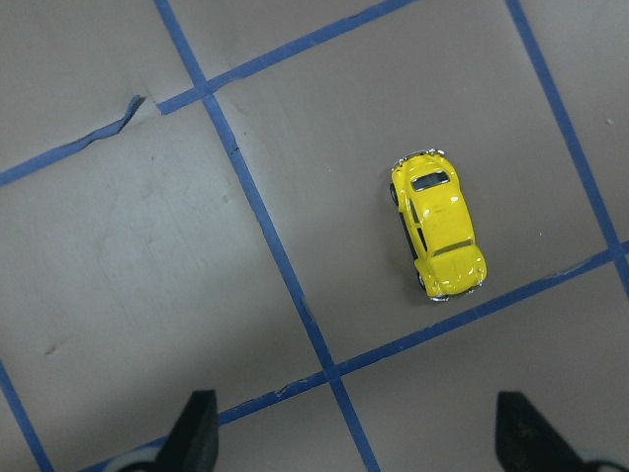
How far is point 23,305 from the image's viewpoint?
1.048 feet

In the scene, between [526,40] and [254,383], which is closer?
[526,40]

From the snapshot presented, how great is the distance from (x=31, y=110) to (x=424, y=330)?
30.0 cm

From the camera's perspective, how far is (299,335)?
32.2cm

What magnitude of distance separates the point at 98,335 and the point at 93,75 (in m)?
0.175

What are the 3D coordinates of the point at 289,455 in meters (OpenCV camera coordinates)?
(-0.019, 0.162, 0.338)

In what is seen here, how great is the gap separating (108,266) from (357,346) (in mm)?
181

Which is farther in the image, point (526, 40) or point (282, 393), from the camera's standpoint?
point (282, 393)

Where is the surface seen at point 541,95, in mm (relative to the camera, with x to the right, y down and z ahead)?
(148, -92, 297)

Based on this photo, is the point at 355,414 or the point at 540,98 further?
the point at 355,414

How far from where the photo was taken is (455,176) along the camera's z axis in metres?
0.296

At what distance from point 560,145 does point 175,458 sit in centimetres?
29.5

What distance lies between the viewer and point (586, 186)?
30.4 cm

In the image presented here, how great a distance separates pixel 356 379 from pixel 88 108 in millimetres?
257

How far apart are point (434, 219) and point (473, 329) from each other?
8.5 centimetres

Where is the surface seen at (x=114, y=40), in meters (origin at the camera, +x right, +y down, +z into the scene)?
(-0.126, -0.124, 0.289)

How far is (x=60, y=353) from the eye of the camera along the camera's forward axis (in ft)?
1.063

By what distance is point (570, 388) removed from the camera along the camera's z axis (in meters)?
0.324

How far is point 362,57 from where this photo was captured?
0.291 meters

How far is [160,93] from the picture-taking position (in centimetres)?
29.6

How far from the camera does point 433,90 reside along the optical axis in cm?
29.3
